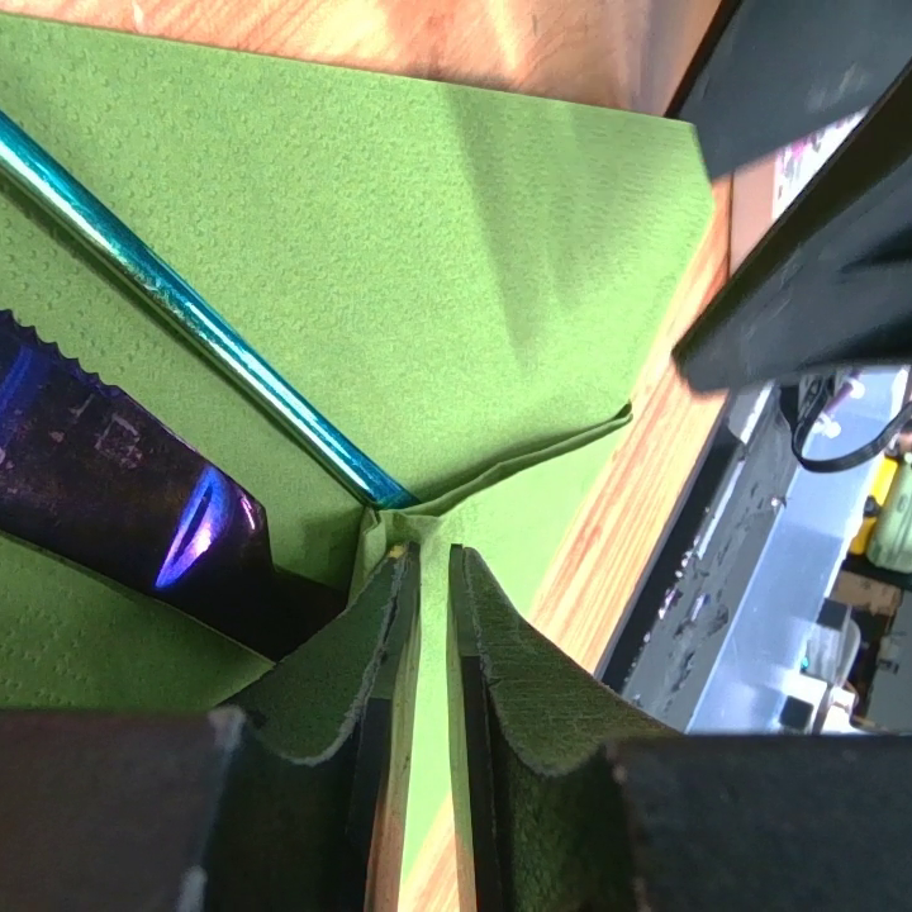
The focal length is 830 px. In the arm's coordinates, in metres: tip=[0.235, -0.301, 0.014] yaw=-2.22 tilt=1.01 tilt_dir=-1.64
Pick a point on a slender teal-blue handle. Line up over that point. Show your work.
Slender teal-blue handle: at (165, 285)
Going straight down, the gripper lands at: (391, 553)
Offset right in the image: about -0.046 m
Offset up in the image: about 0.057 m
Image right, in the arm's axes = (cos(yaw), sin(yaw)) = (cos(-2.22), sin(-2.22)) = (-0.605, -0.797)
Image up, in the arm's axes = (-sin(yaw), cos(yaw)) = (0.797, -0.605)
Move = offset right * image right + offset up * image up = -0.046 * (-0.605, -0.797) + 0.057 * (0.797, -0.605) = (0.073, 0.002) m
Goal = tip + move = (0.235, -0.301) + (0.073, 0.002) = (0.308, -0.299) m
Length of the move = sqrt(0.073^2 + 0.002^2) = 0.073 m
Lined up already (within 0.02 m)? 0.073 >= 0.02, so no
